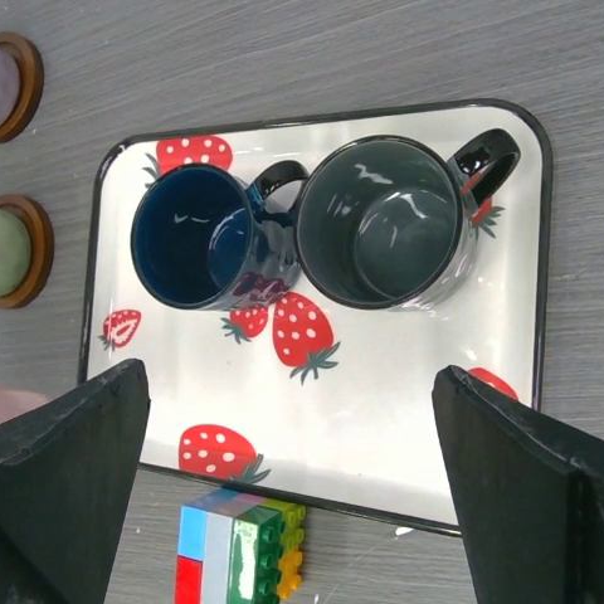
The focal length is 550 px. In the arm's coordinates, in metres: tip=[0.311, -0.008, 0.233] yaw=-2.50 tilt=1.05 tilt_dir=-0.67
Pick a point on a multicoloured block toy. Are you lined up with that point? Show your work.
Multicoloured block toy: pixel (242, 529)
Going straight down, the gripper lands at: (433, 375)
Error right in the picture ≈ -0.108 m
Error up in the picture ≈ -0.093 m
Picture right, in the arm's axes = (cos(yaw), sin(yaw)) = (cos(-2.50), sin(-2.50)) = (-0.801, -0.598)
Picture up, in the arm's axes = (-sin(yaw), cos(yaw)) = (0.598, -0.801)
Move = error right · picture right + error up · picture up = -0.108 · (-0.801, -0.598) + (-0.093) · (0.598, -0.801) = (0.031, 0.139) m
Goal = tip + move = (0.311, -0.008) + (0.031, 0.139) = (0.342, 0.131) m
Distance to move = √(0.031² + 0.139²) = 0.142 m
Lined up (within 0.02 m)? 0.142 ≥ 0.02, so no
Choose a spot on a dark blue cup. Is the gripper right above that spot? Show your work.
Dark blue cup: pixel (212, 246)
Going straight down, the gripper lands at: (433, 375)
Error right in the picture ≈ -0.157 m
Error up in the picture ≈ 0.096 m
Picture right, in the arm's axes = (cos(yaw), sin(yaw)) = (cos(-2.50), sin(-2.50)) = (-0.801, -0.598)
Picture up, in the arm's axes = (-sin(yaw), cos(yaw)) = (0.598, -0.801)
Move = error right · picture right + error up · picture up = -0.157 · (-0.801, -0.598) + 0.096 · (0.598, -0.801) = (0.183, 0.017) m
Goal = tip + move = (0.311, -0.008) + (0.183, 0.017) = (0.494, 0.009) m
Distance to move = √(0.183² + 0.017²) = 0.184 m
Lined up (within 0.02 m)? 0.184 ≥ 0.02, so no
